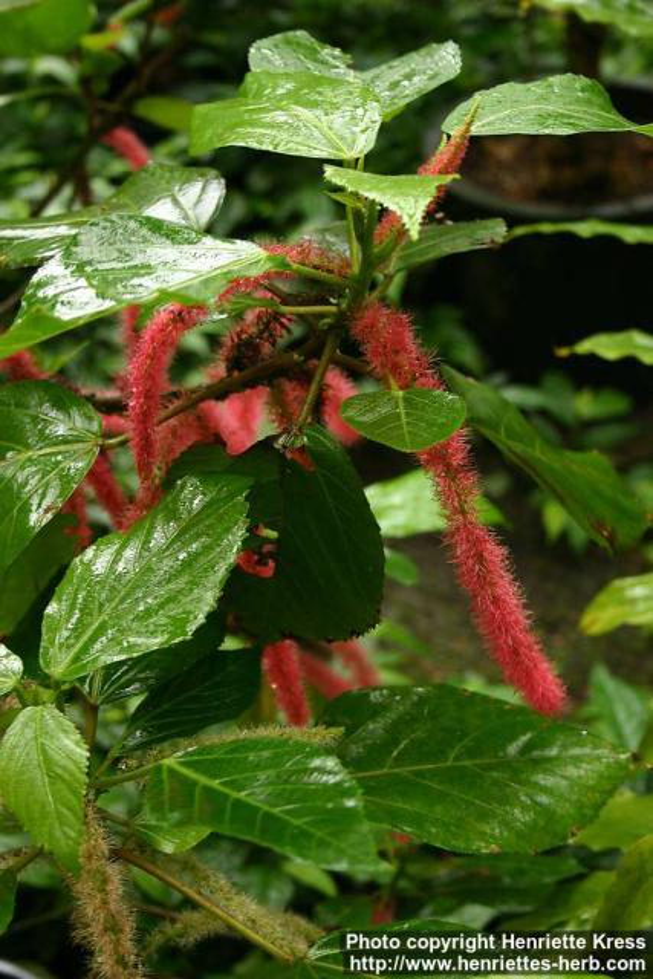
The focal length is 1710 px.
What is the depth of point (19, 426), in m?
0.960
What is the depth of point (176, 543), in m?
0.890
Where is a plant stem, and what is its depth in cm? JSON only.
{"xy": [205, 904], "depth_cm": 89.1}
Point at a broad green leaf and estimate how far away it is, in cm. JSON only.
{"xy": [470, 767], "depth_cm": 91.8}
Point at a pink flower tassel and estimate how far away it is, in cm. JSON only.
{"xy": [462, 520], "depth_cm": 92.5}
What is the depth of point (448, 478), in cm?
92.4
